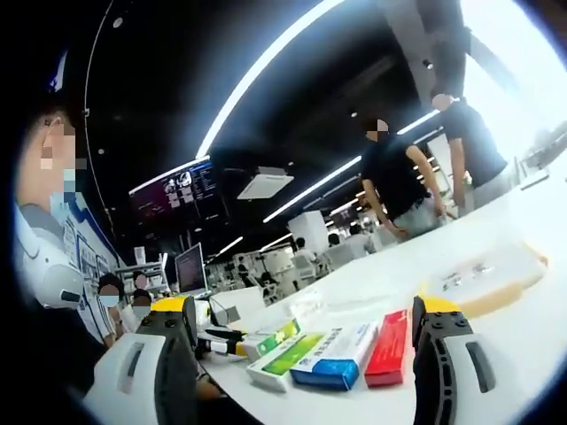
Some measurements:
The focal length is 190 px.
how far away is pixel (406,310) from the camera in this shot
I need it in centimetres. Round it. around 23 centimetres
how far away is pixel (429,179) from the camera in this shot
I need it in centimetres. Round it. around 98 centimetres
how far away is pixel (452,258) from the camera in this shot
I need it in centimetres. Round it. around 36 centimetres
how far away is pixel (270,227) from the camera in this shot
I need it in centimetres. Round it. around 527 centimetres
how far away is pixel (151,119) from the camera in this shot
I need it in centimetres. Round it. around 162 centimetres
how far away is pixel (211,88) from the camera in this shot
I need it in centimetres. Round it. around 170 centimetres
